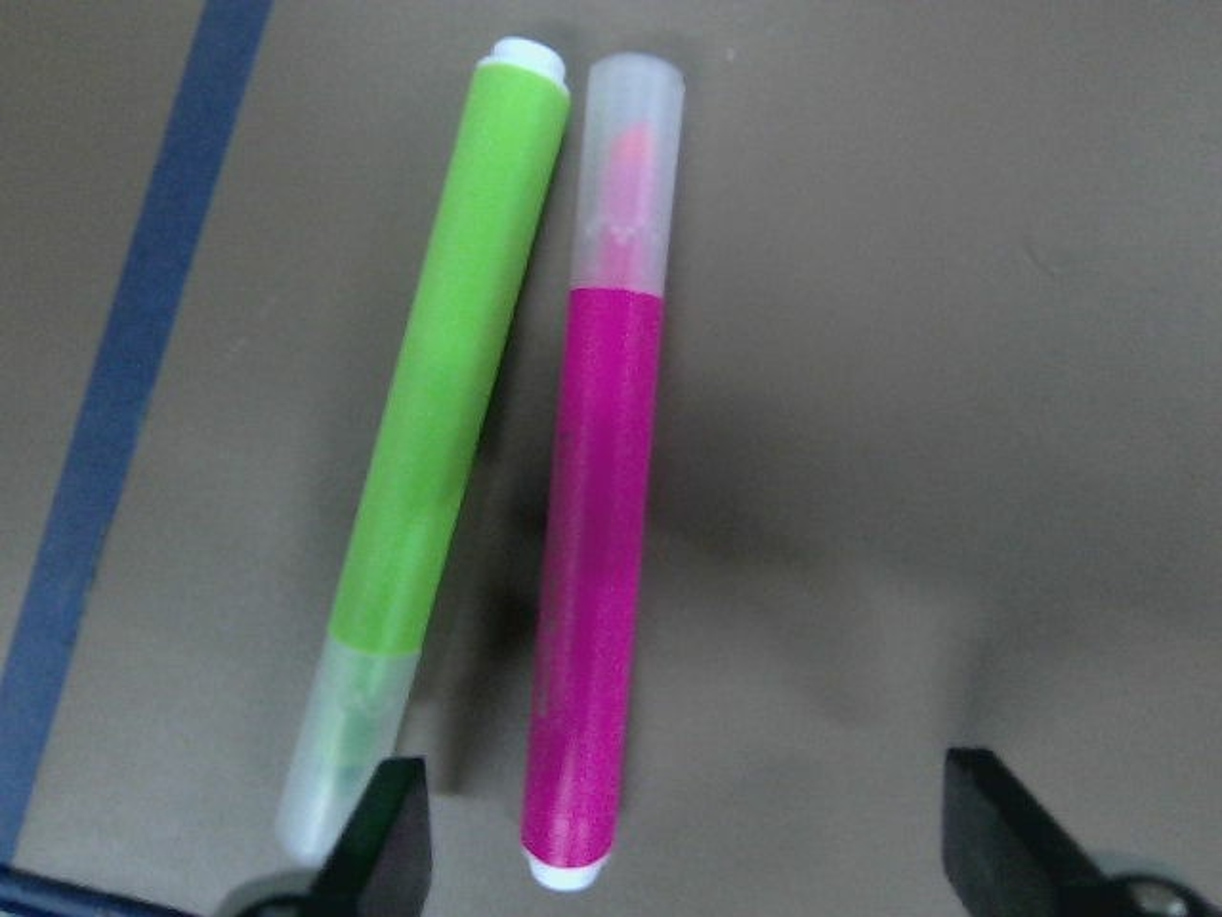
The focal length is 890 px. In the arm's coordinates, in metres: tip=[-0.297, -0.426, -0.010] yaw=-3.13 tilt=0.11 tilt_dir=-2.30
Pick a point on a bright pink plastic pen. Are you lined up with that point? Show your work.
Bright pink plastic pen: pixel (634, 100)
Where the gripper would land: (680, 778)
Gap right in the picture ≈ -0.007 m
Gap up in the picture ≈ 0.115 m
Picture right, in the arm's axes = (cos(yaw), sin(yaw)) = (cos(-3.13), sin(-3.13)) = (-1.000, -0.012)
Picture up, in the arm's axes = (-sin(yaw), cos(yaw)) = (0.012, -1.000)
Move = gap right · picture right + gap up · picture up = -0.007 · (-1.000, -0.012) + 0.115 · (0.012, -1.000) = (0.008, -0.115) m
Target = tip + move = (-0.297, -0.426) + (0.008, -0.115) = (-0.289, -0.541) m
Length of the move = √(0.008² + (-0.115)²) = 0.115 m
Lined up (within 0.02 m)? 0.115 ≥ 0.02, so no
